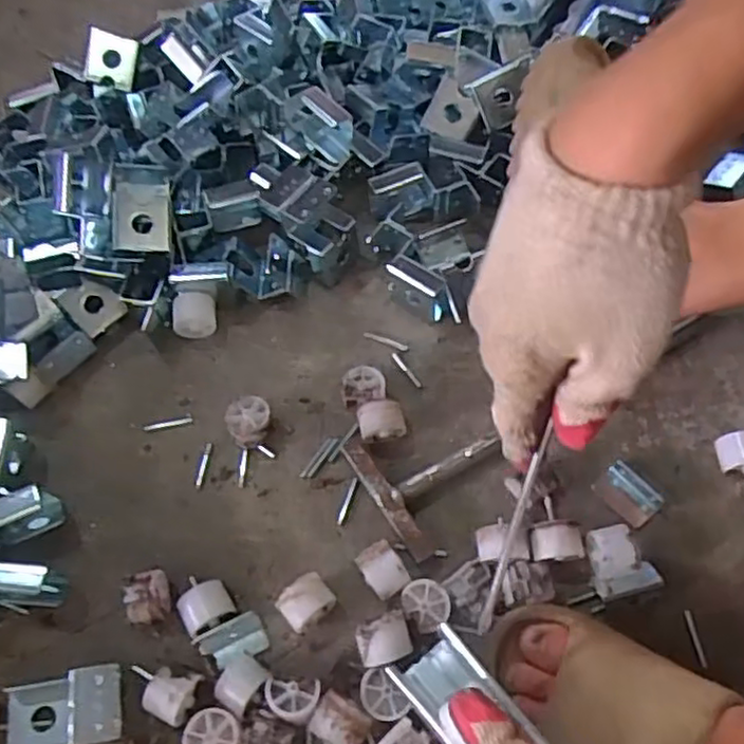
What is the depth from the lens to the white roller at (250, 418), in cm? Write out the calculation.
Edge pixels: (247, 395), (247, 447)
Physical size across the line of sight ≈ 4.1 cm
Size in pixels = 447 - 395 = 52 px
Focal length ≈ 730 px
Distance from the camera = focal length · physical size / size in pixels = 730 · 4.1 / 52 = 57.6 cm
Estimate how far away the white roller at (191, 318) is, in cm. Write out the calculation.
Edge pixels: (194, 290), (194, 339)
Physical size across the line of sight ≈ 4.2 cm
Size in pixels = 339 - 290 = 49 px
Distance from the camera = focal length · physical size / size in pixels = 730 · 4.2 / 49 = 62.6 cm
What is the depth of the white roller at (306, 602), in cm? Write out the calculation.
Edge pixels: (284, 618), (326, 584)
Physical size across the line of sight ≈ 3.7 cm
Size in pixels = √((326 - 284)² + (618 - 584)²) = 54 px
Distance from the camera = focal length · physical size / size in pixels = 730 · 3.7 / 54 = 50.0 cm
